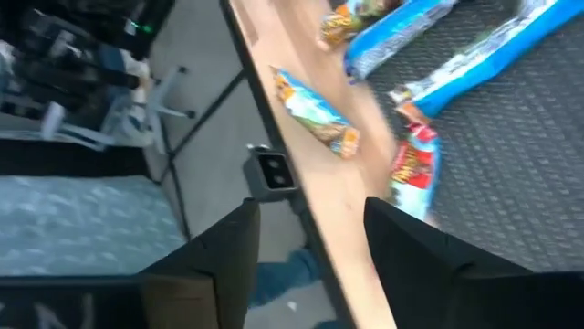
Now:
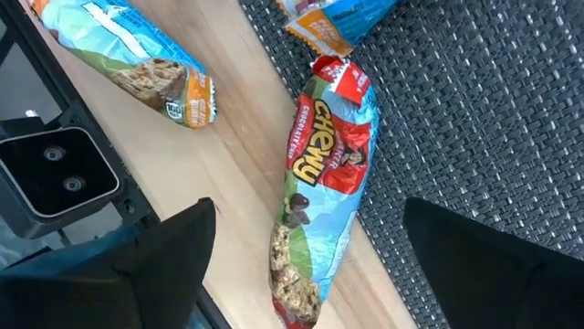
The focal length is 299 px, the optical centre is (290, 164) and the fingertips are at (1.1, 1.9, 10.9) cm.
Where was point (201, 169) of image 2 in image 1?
[342, 182]
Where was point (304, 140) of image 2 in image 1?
[401, 162]
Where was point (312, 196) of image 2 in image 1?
[403, 189]
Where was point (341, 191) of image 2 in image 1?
[418, 187]
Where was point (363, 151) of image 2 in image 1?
[430, 166]
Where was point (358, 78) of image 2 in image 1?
[429, 132]
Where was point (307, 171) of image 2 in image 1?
[400, 177]
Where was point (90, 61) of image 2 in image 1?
[302, 121]
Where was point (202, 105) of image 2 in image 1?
[350, 144]
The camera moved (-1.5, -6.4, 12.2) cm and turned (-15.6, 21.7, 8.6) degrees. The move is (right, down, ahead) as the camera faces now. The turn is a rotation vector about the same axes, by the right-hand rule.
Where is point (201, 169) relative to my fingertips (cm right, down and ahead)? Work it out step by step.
In image 1: (342, 182)
Lens distortion: small
With the camera's turn undone = (342, 182) rotated by (15.6, -21.7, -8.6) degrees = (223, 99)
Shift in y = 99 - 169 = -70 px
Pixels from centre = 99 - 164 = -65 px
Depth = (focal length × move down - pixels from centre × move ahead) / shift = (299 × (-6.4) - (-65) × 12.2) / (-70) = (-1913.6 - (-793)) / (-70) = -1120.6 / (-70) = 16.0 cm
Right of the camera = (x - centre x) × depth / focal length = (201 - 290) × 16.0 / 299 = -4.8 cm
Down from the camera = (y - centre y) × depth / focal length = (169 - 164) × 16.0 / 299 = 0.3 cm
Offset = (right, down, depth) - fingertips = (-4.8, 0.3, 16.0) - (1.1, 1.9, 10.9) = (-5.9, -1.6, 5.1) cm
Between the fingers? no
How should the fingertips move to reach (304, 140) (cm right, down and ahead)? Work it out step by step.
In image 1: (401, 162)
Lens distortion: small
With the camera's turn undone = (401, 162) rotated by (15.6, -21.7, -8.6) degrees = (277, 72)
Shift in y = 72 - 140 = -68 px
Pixels from centre = 72 - 164 = -92 px
Depth = (focal length × move down - pixels from centre × move ahead) / shift = (299 × (-6.4) - (-92) × 12.2) / (-68) = (-1913.6 - (-1122.4)) / (-68) = -791.2 / (-68) = 11.6 cm
Right of the camera = (x - centre x) × depth / focal length = (304 - 290) × 11.6 / 299 = 0.5 cm
Down from the camera = (y - centre y) × depth / focal length = (140 - 164) × 11.6 / 299 = -0.9 cm
Offset = (right, down, depth) - fingertips = (0.5, -0.9, 11.6) - (1.1, 1.9, 10.9) = (-0.6, -2.8, 0.7) cm
Between the fingers? no
